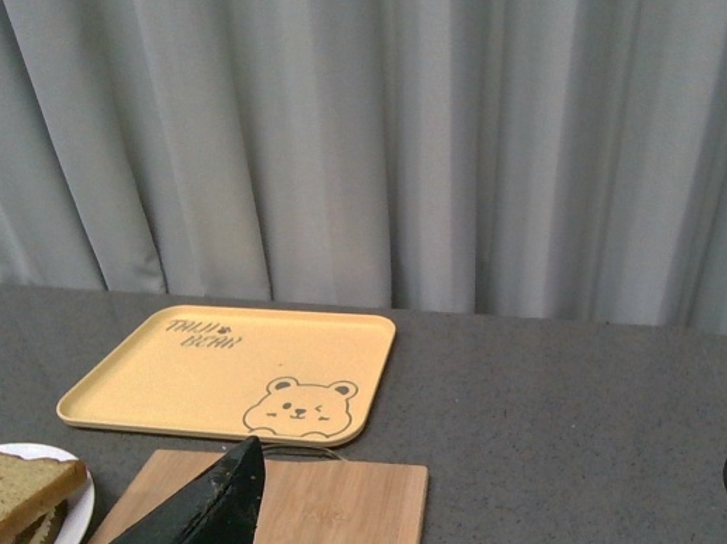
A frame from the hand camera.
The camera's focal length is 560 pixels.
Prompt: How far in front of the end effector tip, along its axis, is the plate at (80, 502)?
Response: 224 mm.

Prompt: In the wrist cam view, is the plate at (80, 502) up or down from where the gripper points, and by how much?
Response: Down by 261 mm.

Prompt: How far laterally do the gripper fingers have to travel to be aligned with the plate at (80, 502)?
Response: Left by 282 mm.

